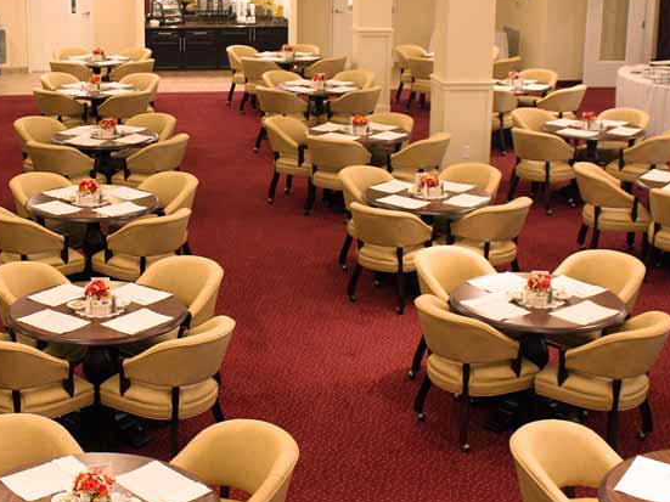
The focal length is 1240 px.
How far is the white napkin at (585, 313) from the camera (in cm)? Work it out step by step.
Edge pixels: (551, 314), (618, 311)
Physical size ~ 36.8 cm
Apparent size = sqrt((618 - 551)**2 + (314 - 311)**2) = 67 px
Depth = focal length * physical size / apparent size = 1240 * 36.8 / 67 = 681.1 cm
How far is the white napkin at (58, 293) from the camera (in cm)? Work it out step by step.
Edge pixels: (35, 302), (82, 287)
Physical size ~ 28.0 cm
Apparent size = sqrt((82 - 35)**2 + (302 - 287)**2) = 49 px
Depth = focal length * physical size / apparent size = 1240 * 28.0 / 49 = 708.6 cm
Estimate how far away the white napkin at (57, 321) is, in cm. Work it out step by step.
Edge pixels: (17, 320), (89, 324)
Physical size ~ 38.3 cm
Apparent size = sqrt((89 - 17)**2 + (324 - 320)**2) = 72 px
Depth = focal length * physical size / apparent size = 1240 * 38.3 / 72 = 659.6 cm
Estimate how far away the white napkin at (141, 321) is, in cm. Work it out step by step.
Edge pixels: (101, 324), (172, 317)
Physical size ~ 37.5 cm
Apparent size = sqrt((172 - 101)**2 + (324 - 317)**2) = 71 px
Depth = focal length * physical size / apparent size = 1240 * 37.5 / 71 = 654.9 cm
